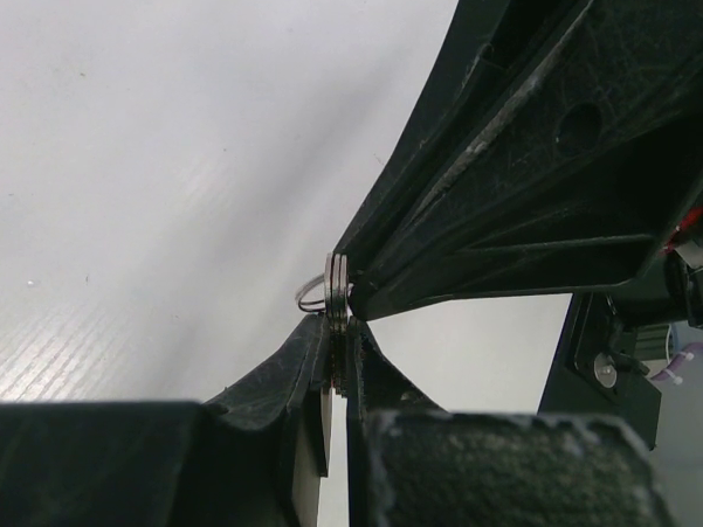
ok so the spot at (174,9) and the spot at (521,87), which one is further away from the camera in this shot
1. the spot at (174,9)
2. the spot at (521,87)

1

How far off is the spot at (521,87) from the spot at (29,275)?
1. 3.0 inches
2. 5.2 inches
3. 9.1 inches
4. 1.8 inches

3

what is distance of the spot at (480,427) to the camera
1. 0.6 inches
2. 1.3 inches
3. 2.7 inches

2

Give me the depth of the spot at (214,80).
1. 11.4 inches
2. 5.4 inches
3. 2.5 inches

1

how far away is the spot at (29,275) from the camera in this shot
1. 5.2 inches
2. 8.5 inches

2

